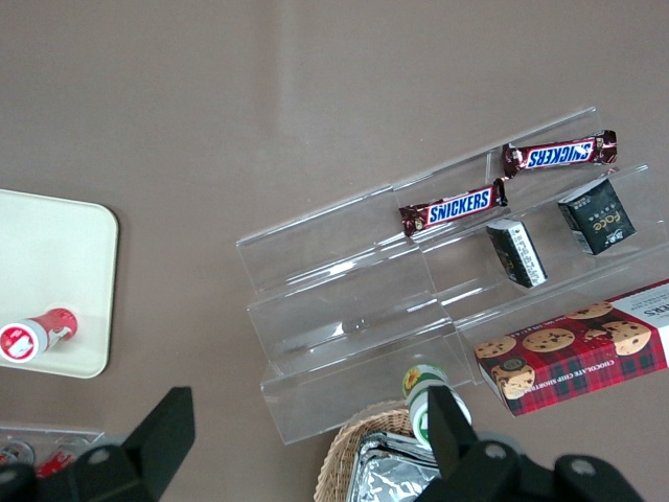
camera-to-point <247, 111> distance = 556 mm
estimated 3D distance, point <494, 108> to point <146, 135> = 467 mm
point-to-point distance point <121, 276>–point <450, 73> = 526 mm
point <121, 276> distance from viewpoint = 583 mm
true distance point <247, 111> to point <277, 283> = 237 mm
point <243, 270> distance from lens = 582 mm
